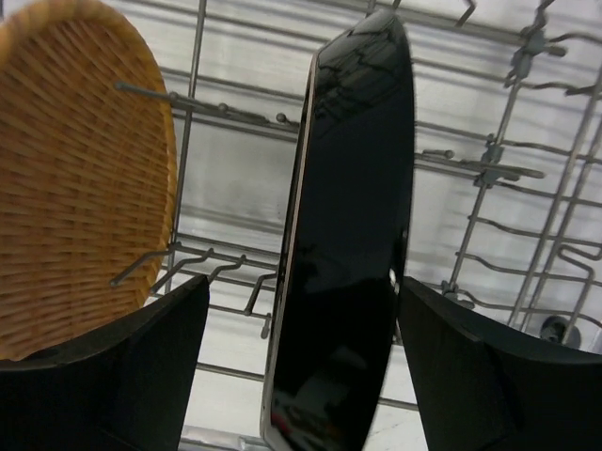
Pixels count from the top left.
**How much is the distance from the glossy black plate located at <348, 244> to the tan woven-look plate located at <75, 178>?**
14.6 cm

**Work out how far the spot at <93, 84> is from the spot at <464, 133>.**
24.5 cm

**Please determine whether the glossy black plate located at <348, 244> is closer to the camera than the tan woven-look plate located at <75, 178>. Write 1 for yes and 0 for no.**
1

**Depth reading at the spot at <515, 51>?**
26.0 cm

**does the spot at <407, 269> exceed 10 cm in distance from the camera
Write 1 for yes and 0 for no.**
1

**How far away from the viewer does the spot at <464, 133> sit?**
28.0 cm

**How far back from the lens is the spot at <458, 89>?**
27.0 cm

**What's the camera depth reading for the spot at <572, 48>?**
25.9 cm

